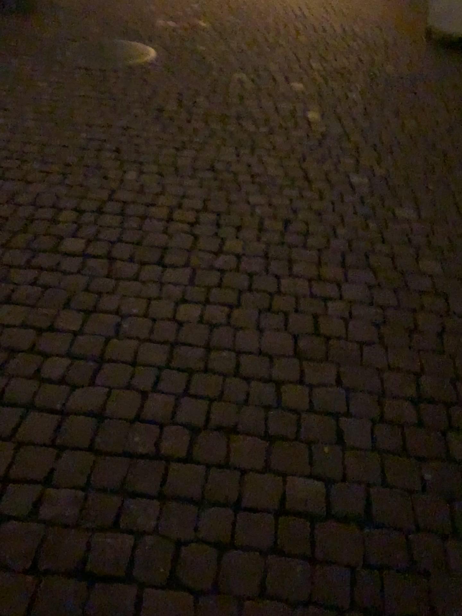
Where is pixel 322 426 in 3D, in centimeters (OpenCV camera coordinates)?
(27, 37, 152)

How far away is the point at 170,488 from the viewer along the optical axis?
1340mm

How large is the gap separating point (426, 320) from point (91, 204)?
1.51 m

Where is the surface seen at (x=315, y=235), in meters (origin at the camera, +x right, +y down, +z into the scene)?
(0.37, -0.28, 2.21)

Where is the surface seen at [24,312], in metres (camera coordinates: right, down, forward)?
(-0.73, 0.04, 1.81)

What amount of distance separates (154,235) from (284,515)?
4.18 ft

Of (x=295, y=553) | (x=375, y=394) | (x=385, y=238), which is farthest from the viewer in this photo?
(x=385, y=238)

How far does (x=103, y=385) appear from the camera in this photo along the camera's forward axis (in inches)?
62.4

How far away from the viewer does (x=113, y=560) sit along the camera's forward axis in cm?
120

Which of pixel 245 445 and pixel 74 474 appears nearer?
pixel 74 474

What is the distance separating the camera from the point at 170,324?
5.87ft

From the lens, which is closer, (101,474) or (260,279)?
(101,474)

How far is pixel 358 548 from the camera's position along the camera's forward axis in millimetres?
1234

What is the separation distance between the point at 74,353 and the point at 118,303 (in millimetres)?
265

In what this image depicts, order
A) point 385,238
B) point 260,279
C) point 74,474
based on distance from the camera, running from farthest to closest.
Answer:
point 385,238 → point 260,279 → point 74,474

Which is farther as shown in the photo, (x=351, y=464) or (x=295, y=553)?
(x=351, y=464)

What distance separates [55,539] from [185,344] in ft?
2.34

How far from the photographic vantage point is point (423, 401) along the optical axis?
5.47 ft

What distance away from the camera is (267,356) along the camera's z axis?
1.71 meters

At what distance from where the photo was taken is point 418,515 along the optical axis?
51.3 inches

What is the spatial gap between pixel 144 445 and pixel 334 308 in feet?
2.75

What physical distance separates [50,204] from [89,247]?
16.5 inches

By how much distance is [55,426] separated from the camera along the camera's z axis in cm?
146
